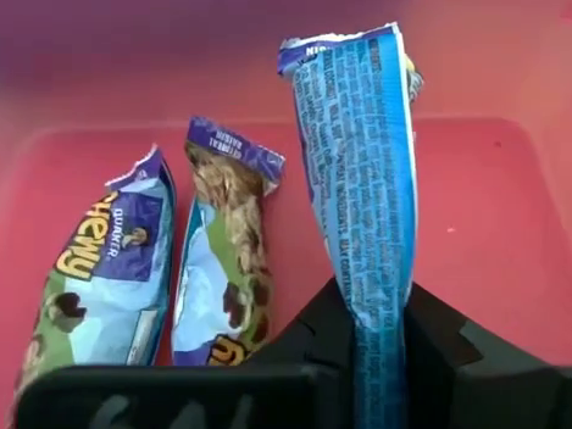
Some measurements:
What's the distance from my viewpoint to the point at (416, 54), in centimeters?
Roughly 15.6cm.
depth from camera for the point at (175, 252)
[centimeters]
Somewhere near 15.8cm.
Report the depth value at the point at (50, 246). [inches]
The depth is 6.4in.
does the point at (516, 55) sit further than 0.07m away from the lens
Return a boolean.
True
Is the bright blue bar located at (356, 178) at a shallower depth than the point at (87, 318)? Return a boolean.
True
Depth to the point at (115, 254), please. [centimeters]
Looks like 13.7cm.
